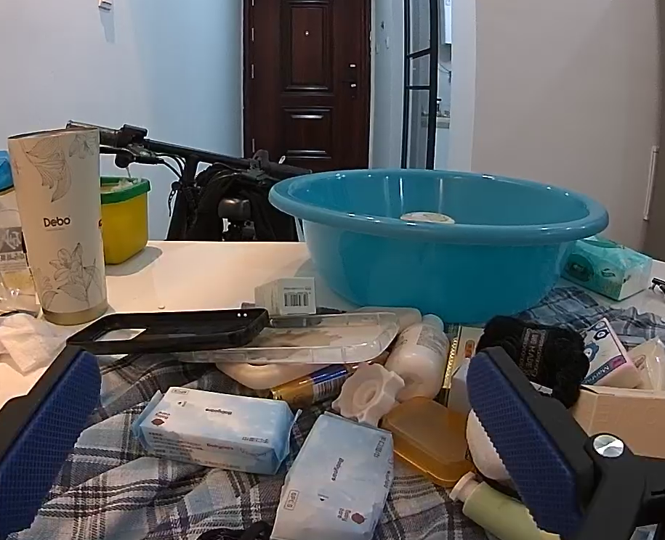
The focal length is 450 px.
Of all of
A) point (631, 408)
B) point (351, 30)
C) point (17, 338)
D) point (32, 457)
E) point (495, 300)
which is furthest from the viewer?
point (351, 30)

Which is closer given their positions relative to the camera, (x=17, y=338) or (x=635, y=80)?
(x=17, y=338)

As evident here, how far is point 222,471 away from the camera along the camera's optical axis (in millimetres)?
211

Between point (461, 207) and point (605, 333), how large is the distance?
1.113 feet

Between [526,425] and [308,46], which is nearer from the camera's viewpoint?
[526,425]

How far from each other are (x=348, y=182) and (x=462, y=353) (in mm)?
326

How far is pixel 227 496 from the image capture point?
0.19m

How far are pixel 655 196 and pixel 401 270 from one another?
1890 mm

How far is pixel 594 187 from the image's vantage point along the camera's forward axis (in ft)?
5.29

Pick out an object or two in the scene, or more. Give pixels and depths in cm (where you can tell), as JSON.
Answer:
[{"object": "phone case", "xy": [168, 327]}, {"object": "green tube", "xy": [510, 517], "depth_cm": 17.1}, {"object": "tall Debo tumbler", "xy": [63, 223], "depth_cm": 30.6}, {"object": "amber soap", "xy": [426, 436], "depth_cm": 22.9}, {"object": "plaid shirt", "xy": [139, 514], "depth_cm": 17.3}, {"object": "yellow tub", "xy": [126, 218], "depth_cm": 46.6}]

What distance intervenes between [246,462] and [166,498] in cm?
4.6

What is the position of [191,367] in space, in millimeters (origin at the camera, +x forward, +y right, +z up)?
(291, -95, -69)

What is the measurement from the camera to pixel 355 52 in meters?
3.79

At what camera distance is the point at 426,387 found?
10.28 inches

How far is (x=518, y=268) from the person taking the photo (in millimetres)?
328

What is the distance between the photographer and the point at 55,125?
3.092ft

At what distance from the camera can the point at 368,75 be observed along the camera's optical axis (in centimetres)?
386.9

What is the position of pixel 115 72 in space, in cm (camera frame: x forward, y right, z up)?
(124.5, -71.1, 64.7)
